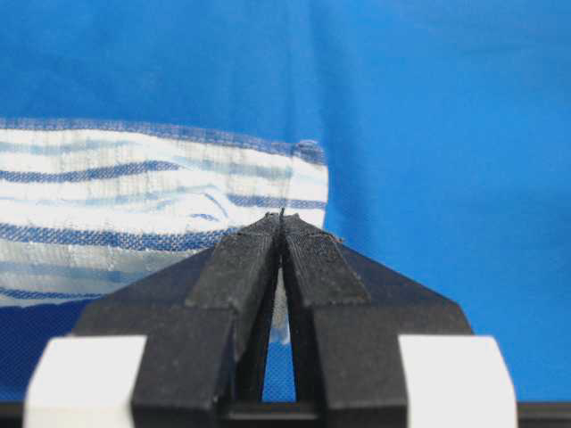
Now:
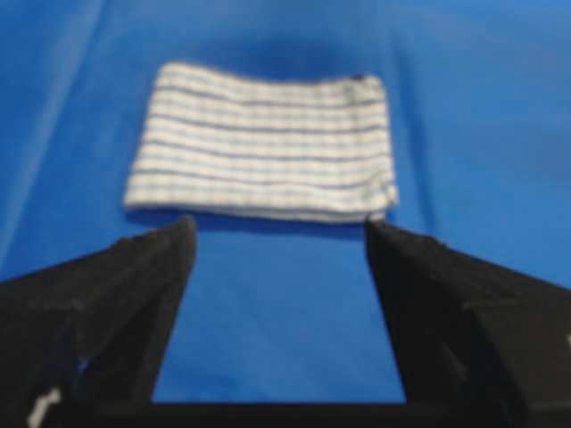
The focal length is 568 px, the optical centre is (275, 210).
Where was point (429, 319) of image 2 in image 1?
on the gripper
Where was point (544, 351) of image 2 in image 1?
on the gripper
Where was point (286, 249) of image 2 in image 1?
out of view
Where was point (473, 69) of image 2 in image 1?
[459, 70]
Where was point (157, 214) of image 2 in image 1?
out of view
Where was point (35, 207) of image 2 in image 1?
out of view
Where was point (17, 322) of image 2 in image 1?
on the gripper
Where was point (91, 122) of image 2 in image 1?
out of view
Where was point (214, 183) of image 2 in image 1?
out of view
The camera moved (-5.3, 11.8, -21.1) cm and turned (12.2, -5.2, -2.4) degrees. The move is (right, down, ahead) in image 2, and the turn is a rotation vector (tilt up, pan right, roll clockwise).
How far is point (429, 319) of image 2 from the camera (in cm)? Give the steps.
Match in image 1: it moves with the camera, so can't triangulate
Estimated depth ~ 11.2 cm
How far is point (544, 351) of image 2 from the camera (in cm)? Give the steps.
Match in image 1: it moves with the camera, so can't triangulate
Estimated depth ~ 8.8 cm
